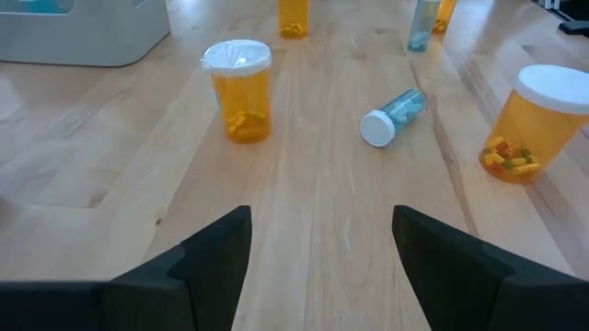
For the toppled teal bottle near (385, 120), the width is 2 centimeters.
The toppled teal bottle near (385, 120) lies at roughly 21 centimeters from the camera.
